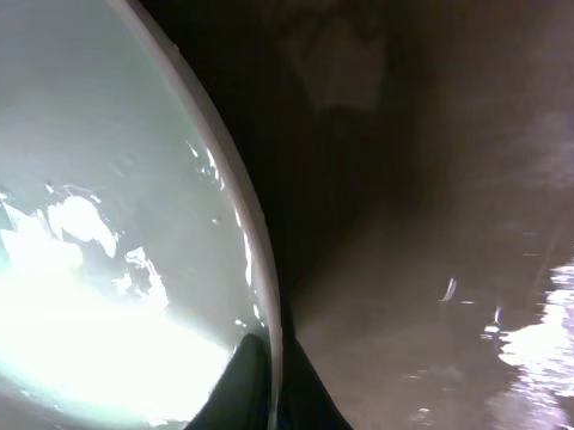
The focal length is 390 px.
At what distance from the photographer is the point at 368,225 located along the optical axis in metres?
0.079

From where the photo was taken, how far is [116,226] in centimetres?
9.5

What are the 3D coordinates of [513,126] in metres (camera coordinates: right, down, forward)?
(0.037, -0.015, 0.064)

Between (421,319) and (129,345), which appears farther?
(129,345)

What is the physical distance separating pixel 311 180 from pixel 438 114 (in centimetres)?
2.6

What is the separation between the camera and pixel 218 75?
0.246 feet

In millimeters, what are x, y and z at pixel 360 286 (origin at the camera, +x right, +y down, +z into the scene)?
(16, 16, 86)

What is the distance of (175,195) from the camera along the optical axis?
0.086 metres

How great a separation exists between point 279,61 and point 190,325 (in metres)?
0.068

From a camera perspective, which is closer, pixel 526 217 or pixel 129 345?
pixel 526 217

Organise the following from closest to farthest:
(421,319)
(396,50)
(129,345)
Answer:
(396,50) → (421,319) → (129,345)

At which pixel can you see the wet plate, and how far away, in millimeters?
(69,179), 94 millimeters

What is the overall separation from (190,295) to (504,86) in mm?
79

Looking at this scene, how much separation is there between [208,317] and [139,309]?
0.072ft

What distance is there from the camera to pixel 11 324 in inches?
5.02

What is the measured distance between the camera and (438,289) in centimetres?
8.1

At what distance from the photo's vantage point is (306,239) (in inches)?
3.35

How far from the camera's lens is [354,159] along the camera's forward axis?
74mm
